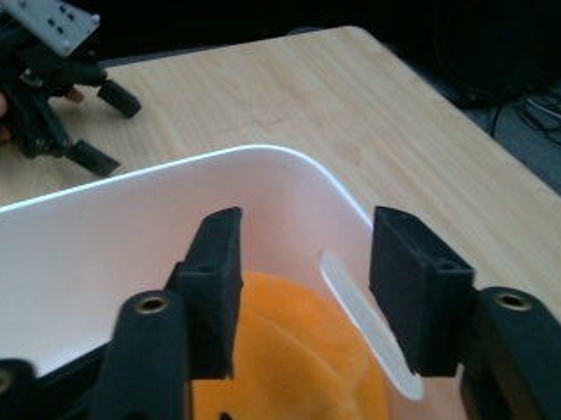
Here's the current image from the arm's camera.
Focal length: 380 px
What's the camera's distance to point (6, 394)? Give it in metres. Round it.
~0.05 metres.
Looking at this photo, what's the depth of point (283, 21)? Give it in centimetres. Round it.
~155 centimetres.
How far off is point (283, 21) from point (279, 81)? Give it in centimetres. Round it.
~124 centimetres.
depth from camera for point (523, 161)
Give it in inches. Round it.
~58 inches.
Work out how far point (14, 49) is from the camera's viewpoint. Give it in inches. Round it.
~11 inches.
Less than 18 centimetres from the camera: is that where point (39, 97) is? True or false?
False.
